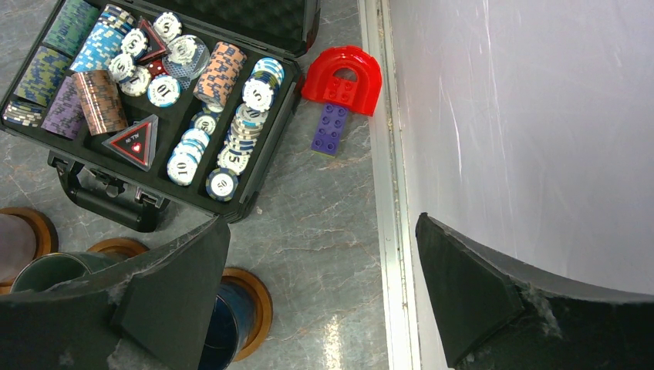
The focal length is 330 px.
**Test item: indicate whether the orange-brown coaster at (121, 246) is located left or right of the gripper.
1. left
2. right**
1

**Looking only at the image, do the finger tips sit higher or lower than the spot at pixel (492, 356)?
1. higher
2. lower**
1

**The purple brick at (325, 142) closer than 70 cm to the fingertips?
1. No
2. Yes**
2

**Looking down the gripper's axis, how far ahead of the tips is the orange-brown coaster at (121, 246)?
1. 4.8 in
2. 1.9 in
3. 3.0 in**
1

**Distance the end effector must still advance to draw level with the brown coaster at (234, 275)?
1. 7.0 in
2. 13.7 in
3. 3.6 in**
3

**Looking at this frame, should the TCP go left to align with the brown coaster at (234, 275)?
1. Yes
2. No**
1

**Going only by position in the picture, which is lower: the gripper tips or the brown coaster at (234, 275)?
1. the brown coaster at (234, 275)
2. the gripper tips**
1

